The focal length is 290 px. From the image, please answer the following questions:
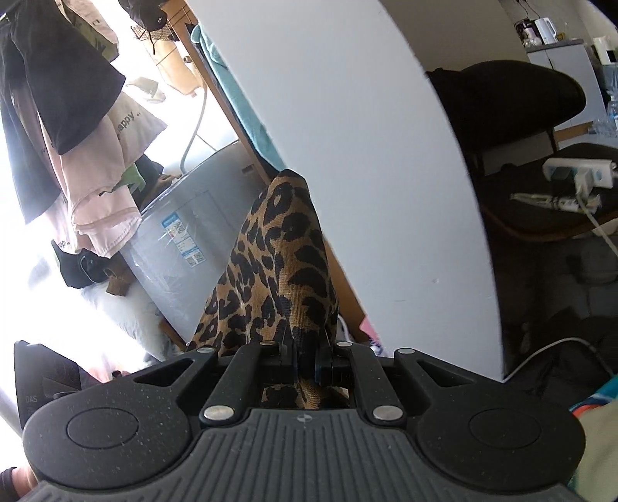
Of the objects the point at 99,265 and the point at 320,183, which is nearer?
the point at 320,183

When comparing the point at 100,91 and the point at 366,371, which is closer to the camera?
the point at 366,371

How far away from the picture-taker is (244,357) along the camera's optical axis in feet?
0.281

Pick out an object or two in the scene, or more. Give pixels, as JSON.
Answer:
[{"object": "bright window", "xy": [35, 267]}, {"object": "white power strip", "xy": [602, 172]}]

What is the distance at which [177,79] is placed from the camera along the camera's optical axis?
2.633 ft

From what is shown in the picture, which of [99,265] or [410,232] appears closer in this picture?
[410,232]

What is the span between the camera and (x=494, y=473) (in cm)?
3.5

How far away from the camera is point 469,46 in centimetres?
65.5

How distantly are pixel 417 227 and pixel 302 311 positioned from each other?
1.149 feet

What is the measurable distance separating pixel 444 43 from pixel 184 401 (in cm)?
109.3

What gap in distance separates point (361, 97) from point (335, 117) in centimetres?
4.6

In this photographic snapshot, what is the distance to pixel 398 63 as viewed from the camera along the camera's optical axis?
0.959 ft

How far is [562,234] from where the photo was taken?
1.325ft

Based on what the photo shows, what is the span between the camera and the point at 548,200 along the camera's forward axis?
0.431 metres

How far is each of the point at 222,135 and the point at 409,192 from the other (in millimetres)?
890

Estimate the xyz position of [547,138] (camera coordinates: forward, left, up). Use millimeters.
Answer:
(693, -821, 443)

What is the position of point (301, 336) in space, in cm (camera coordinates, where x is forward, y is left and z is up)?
(10.1, 0.4, -2.6)

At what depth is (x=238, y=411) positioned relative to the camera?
0.058 m
